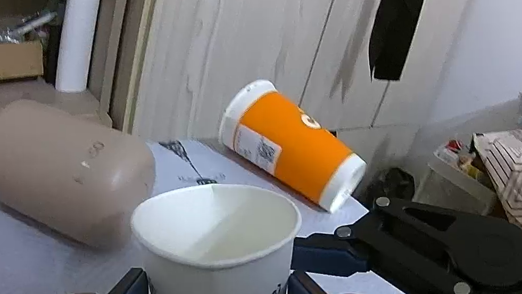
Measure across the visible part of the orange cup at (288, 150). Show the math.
Physical size ≈ 6.9 cm
Edges: (270, 175), (312, 119)
Size in the image = √((312 − 270)² + (175 − 119)²) = 70 px
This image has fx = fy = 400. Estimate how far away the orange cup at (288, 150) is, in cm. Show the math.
Distance = focal length × physical size / size in the image = 400 × 6.9 / 70 = 39.4 cm
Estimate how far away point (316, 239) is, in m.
0.177
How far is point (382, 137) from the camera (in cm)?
119.0
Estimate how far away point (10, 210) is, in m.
0.262
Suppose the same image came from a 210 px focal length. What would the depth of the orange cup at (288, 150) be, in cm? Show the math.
Distance = focal length × physical size / size in the image = 210 × 6.9 / 70 = 20.7 cm
